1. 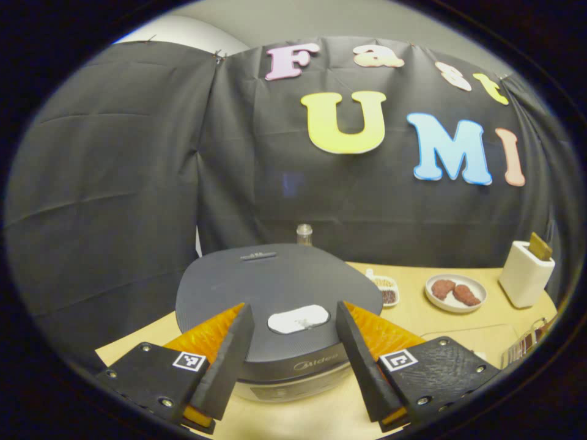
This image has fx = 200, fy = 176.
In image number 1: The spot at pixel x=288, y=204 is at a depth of 779 mm.
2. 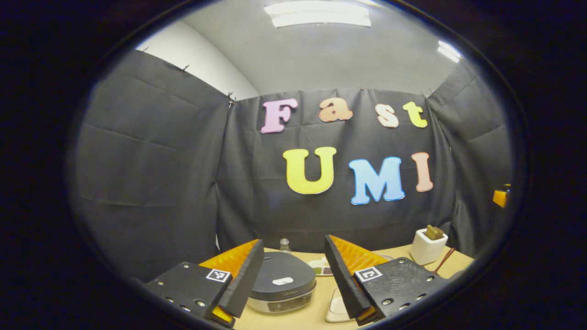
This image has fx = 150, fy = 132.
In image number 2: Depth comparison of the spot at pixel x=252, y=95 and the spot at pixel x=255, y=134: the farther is the spot at pixel x=252, y=95.
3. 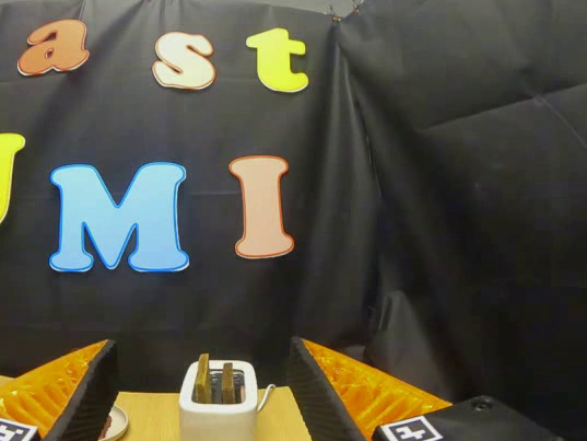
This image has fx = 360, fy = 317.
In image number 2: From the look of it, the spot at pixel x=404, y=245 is 642 mm from the camera.
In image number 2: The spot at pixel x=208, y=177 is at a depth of 974 mm.
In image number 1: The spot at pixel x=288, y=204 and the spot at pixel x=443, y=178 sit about 628 mm from each other.
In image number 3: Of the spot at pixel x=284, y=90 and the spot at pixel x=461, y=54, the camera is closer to the spot at pixel x=461, y=54.
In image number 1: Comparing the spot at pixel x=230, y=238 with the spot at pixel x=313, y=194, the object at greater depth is the spot at pixel x=230, y=238.
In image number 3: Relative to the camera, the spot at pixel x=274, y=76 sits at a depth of 1019 mm.
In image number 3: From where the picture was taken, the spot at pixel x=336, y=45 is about 1105 mm away.
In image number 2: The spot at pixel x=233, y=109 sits 1232 mm from the camera.
